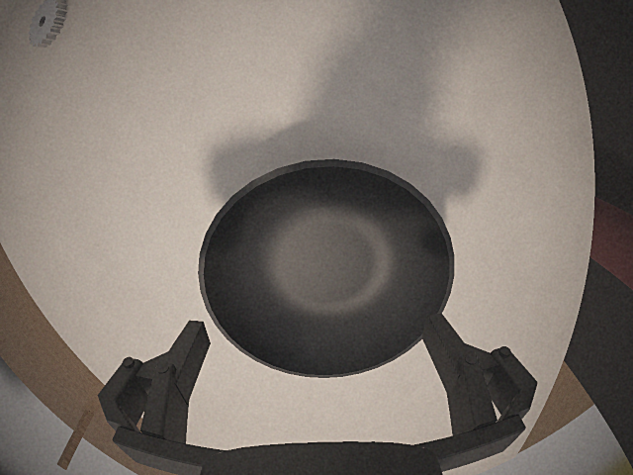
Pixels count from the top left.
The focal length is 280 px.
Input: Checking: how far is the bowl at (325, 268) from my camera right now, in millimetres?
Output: 161 millimetres
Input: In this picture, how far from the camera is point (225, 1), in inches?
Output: 4.0 inches
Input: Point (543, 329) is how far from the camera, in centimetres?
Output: 19.9 centimetres
